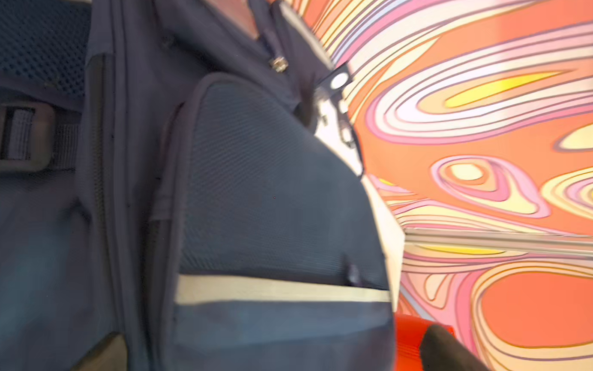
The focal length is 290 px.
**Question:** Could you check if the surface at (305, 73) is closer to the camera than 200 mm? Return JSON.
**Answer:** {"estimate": false}

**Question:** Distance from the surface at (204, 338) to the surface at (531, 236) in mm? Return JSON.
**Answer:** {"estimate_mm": 900}

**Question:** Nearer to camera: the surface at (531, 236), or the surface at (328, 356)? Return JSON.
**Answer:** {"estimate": "surface at (328, 356)"}

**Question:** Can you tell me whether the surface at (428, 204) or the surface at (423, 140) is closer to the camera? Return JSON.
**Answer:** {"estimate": "surface at (423, 140)"}

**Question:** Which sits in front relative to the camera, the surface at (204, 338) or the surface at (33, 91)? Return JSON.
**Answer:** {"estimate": "surface at (204, 338)"}

